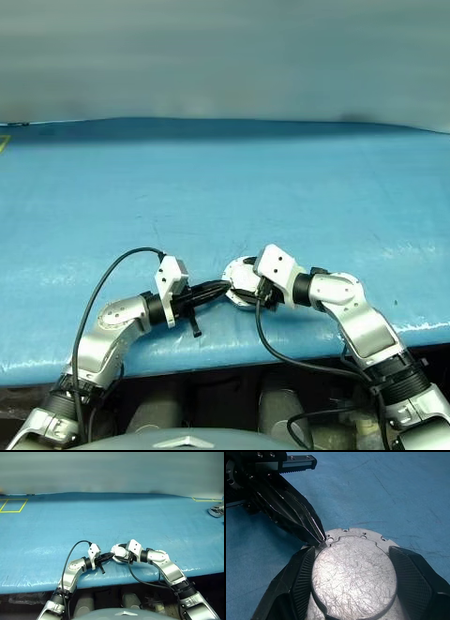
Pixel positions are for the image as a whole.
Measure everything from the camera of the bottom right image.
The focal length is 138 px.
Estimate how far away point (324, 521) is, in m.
0.156
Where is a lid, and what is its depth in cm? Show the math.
Pixel: (354, 575)
Endpoints: (312, 577), (396, 577)
Span in the image = 396 − 312 = 84 px
Actual span ≈ 5.3 cm
Distance from the camera = focal length × actual span ÷ span in the image = 138 × 5.3 ÷ 84 = 8.7 cm
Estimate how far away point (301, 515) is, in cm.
10.2
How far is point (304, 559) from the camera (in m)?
0.081
